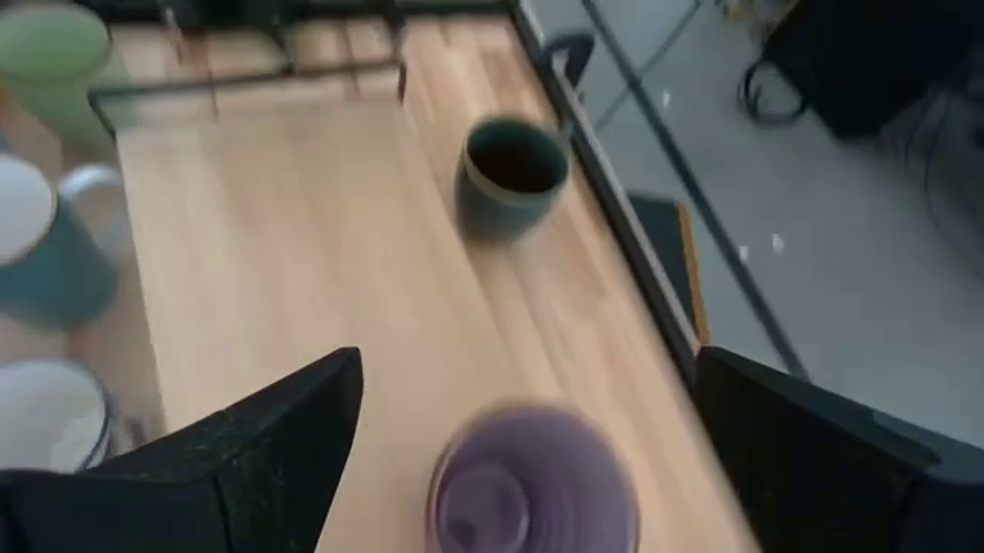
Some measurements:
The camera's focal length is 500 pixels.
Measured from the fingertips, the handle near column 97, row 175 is 40 cm away.
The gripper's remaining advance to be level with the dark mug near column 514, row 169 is 42 cm.
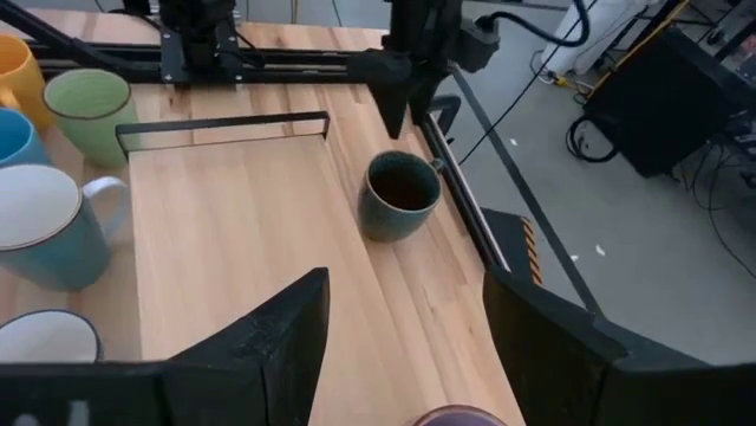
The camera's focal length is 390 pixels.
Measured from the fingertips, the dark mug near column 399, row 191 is 44 cm away.
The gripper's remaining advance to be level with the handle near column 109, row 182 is 29 cm.
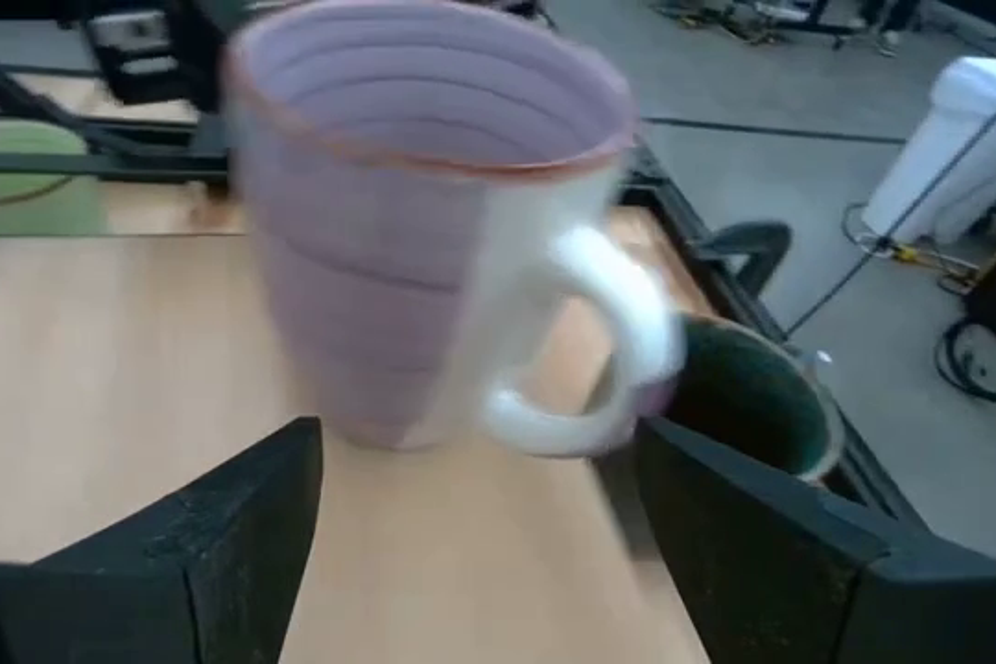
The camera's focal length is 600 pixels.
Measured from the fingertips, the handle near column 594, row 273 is 4 cm away.
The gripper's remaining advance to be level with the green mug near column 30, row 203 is 22 cm.
